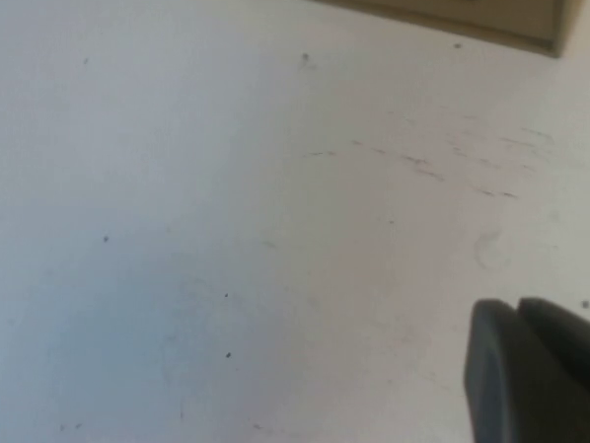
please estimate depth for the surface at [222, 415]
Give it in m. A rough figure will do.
0.35m

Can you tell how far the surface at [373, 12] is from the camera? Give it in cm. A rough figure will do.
43cm

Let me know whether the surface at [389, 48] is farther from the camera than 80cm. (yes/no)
No

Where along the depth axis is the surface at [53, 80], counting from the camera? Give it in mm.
499mm

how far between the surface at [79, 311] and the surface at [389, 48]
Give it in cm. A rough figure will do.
28cm

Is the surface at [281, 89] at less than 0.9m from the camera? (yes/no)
Yes

